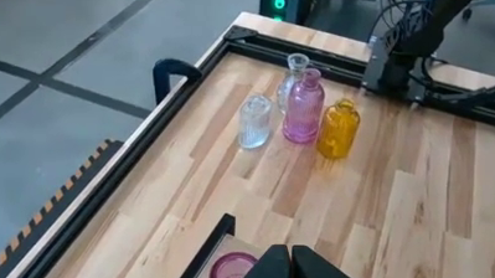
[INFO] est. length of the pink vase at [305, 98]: 13 cm.
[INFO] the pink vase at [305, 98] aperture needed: 6 cm.
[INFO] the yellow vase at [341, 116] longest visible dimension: 10 cm.
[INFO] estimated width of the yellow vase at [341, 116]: 6 cm.
